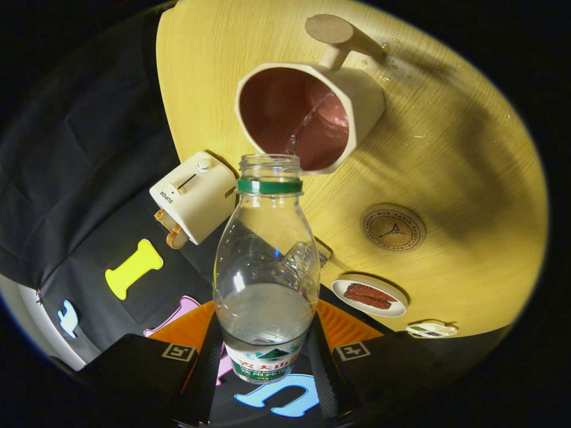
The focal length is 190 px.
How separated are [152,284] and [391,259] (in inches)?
29.08

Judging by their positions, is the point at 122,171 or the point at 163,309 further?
the point at 122,171

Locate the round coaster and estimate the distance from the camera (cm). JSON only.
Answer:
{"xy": [392, 227], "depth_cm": 25.5}

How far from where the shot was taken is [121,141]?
22.42 inches

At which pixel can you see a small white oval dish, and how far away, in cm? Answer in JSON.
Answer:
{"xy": [369, 297], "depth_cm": 43.5}

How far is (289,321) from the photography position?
8.8cm

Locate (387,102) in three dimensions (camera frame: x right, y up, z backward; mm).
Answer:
(95, 116, -130)

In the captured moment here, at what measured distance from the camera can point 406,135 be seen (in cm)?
14.6

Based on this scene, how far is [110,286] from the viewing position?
0.493m

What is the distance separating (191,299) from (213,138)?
22.18 inches

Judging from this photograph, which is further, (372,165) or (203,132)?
(203,132)

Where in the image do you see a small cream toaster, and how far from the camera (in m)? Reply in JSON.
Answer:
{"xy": [195, 196], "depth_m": 0.335}

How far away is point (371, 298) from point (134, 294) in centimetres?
80.1

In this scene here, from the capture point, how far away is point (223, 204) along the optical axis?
413 millimetres

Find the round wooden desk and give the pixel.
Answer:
(454, 178)

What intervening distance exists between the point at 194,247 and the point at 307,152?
634 millimetres

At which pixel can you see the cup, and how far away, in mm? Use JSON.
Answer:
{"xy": [311, 113], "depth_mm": 171}

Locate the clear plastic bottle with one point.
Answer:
(266, 261)

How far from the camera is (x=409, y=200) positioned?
0.674 ft

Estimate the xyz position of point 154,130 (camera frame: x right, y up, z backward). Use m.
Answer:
(-0.591, 0.460, -0.675)

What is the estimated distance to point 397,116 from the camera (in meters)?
0.136

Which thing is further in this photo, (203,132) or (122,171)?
(122,171)

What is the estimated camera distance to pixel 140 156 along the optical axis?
691 mm
